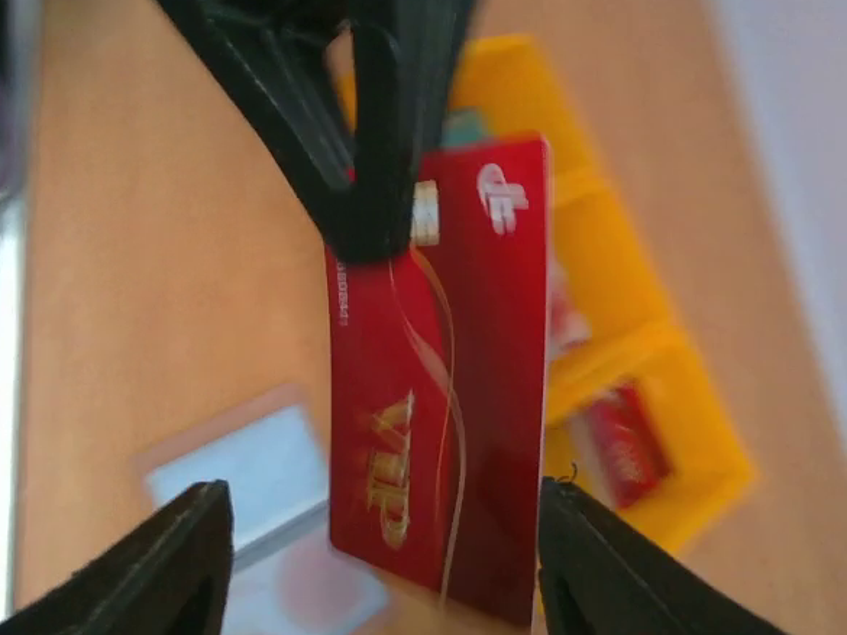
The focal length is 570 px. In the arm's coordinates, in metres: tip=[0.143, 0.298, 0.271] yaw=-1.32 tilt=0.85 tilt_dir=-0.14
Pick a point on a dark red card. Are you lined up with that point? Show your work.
Dark red card: at (442, 401)
Going straight down, the gripper lands at: (201, 500)
Offset right in the image ≈ 0.013 m
Offset up in the image ≈ 0.020 m
Image right, in the arm's axes = (cos(yaw), sin(yaw)) = (cos(-1.32), sin(-1.32)) = (0.248, -0.969)
Image up, in the arm's axes = (-sin(yaw), cos(yaw)) = (0.969, 0.248)
Move = offset right · image right + offset up · image up = 0.013 · (0.248, -0.969) + 0.020 · (0.969, 0.248) = (0.023, -0.008) m
New position = tip + move = (0.143, 0.298) + (0.023, -0.008) = (0.166, 0.290) m
Distance to move = √(0.023² + (-0.008)²) = 0.024 m
Lined up (within 0.02 m)? 0.024 ≥ 0.02, so no
